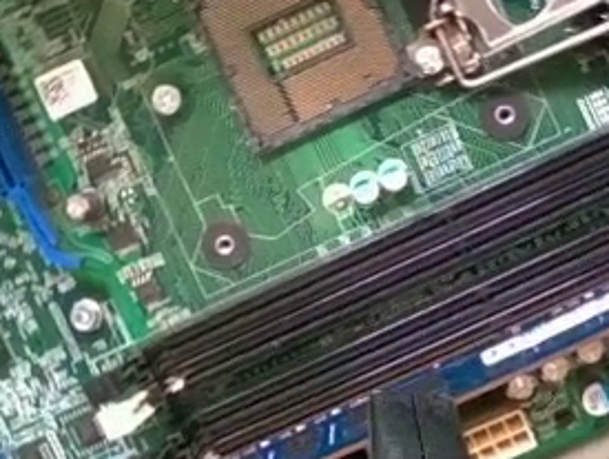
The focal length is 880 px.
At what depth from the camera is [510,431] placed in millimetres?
206

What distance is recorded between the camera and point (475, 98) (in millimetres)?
209

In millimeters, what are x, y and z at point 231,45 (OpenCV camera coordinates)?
(-18, -44, 209)

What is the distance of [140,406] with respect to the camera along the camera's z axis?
8.18 inches

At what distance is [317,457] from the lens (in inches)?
7.54

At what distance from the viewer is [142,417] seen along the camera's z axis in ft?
0.683

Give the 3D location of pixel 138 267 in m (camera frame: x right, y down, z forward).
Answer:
(-0.041, 0.009, 0.221)

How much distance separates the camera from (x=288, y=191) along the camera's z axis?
0.215 m

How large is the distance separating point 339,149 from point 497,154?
0.125 ft

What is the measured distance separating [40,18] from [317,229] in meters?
0.086

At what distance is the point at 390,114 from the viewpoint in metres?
0.211

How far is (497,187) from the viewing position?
20.5 centimetres

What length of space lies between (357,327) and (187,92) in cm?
7.1

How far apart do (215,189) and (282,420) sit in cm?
5.8

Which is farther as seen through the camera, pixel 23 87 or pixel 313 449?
pixel 23 87

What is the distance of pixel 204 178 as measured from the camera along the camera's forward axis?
0.217 meters

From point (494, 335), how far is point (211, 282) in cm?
7.0

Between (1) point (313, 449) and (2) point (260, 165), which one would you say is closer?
(1) point (313, 449)

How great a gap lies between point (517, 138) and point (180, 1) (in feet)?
0.291

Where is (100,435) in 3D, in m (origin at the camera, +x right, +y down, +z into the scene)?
(-0.051, 0.051, 0.227)
